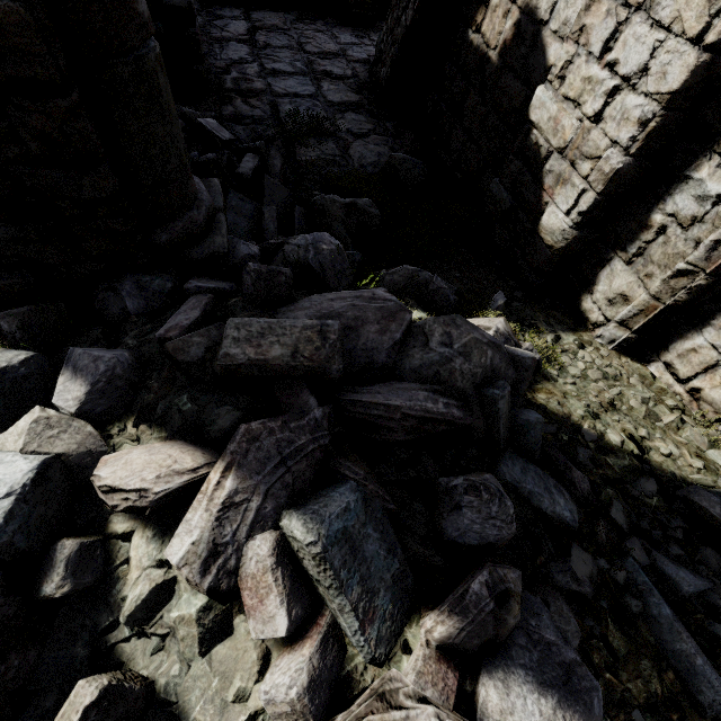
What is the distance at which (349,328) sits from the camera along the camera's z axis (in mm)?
2303

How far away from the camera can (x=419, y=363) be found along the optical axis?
2.30 meters

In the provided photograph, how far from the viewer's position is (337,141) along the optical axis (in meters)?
6.09

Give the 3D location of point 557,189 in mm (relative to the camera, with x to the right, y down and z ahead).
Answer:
(1930, -1676, 3539)

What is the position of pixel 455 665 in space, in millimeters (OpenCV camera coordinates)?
(417, 1336, 1581)

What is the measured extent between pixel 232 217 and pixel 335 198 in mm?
1216

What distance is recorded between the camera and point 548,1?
12.1 feet

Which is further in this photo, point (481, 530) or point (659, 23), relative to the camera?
point (659, 23)

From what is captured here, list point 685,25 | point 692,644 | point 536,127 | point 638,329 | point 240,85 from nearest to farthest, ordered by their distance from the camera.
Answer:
point 692,644 < point 685,25 < point 638,329 < point 536,127 < point 240,85

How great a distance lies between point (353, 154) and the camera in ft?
19.7

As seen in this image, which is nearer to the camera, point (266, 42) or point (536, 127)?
point (536, 127)

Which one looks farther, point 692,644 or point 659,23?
point 659,23

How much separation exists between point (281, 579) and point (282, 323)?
1238 mm

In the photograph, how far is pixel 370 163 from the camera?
5949mm

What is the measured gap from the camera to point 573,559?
7.07ft

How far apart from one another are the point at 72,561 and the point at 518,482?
230 centimetres

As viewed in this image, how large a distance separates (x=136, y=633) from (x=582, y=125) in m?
4.65

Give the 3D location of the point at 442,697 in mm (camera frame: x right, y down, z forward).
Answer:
(325, 1342, 1434)

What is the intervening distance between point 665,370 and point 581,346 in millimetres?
728

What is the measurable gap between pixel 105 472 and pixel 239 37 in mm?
9966

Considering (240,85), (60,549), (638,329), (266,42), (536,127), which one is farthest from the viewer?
(266,42)

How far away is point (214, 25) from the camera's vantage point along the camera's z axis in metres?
8.05

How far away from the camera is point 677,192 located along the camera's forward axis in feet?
9.41
